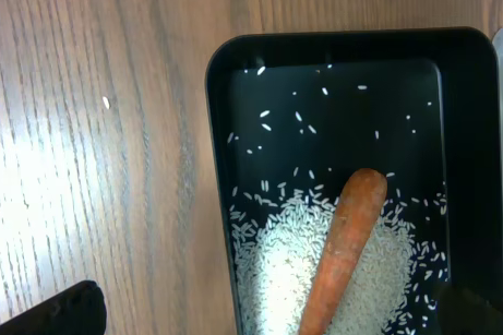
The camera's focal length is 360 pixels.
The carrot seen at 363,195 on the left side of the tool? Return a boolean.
False
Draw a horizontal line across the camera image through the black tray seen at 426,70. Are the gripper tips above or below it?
Below
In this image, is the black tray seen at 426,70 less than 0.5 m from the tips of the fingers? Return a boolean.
True
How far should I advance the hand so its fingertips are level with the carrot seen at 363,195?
12.3 cm
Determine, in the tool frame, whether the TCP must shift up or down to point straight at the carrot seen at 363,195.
Down
